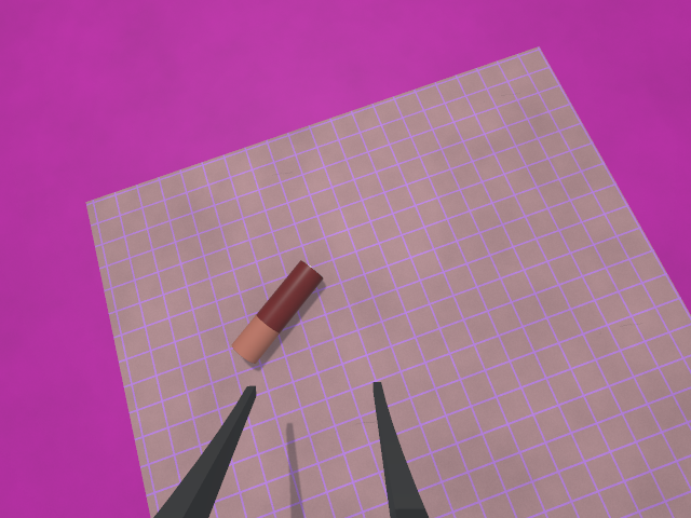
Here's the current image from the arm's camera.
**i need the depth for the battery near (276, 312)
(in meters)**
0.213 meters.

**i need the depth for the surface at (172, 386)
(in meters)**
0.225 meters.

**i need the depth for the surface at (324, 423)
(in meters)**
0.216 meters.

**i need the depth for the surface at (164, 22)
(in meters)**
0.284 meters.

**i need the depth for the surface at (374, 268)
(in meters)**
0.235 meters.

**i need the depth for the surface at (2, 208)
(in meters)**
0.256 meters.

